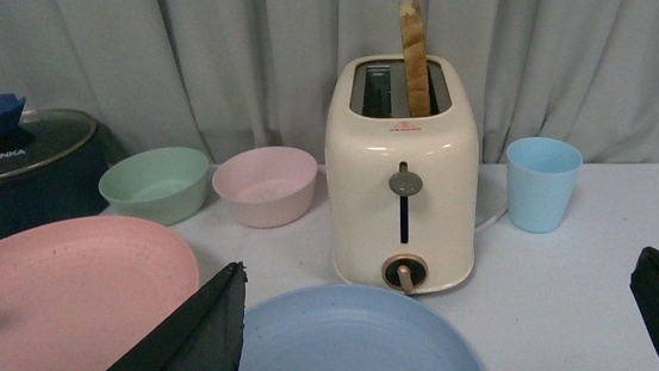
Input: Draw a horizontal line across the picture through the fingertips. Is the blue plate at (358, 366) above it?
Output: no
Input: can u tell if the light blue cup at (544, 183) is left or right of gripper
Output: right
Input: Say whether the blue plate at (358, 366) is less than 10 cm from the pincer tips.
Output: no
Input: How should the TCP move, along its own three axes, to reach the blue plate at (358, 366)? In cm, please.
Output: 2.7 to the left, 25.3 down, 16.0 forward
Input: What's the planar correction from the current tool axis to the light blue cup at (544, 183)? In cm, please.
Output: 15.0 to the right, 18.3 down
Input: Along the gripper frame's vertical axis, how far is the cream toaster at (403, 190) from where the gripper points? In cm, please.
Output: 12.1 down
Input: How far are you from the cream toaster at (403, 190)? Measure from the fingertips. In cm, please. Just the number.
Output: 24.1
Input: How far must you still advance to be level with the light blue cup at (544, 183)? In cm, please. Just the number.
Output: 31.4
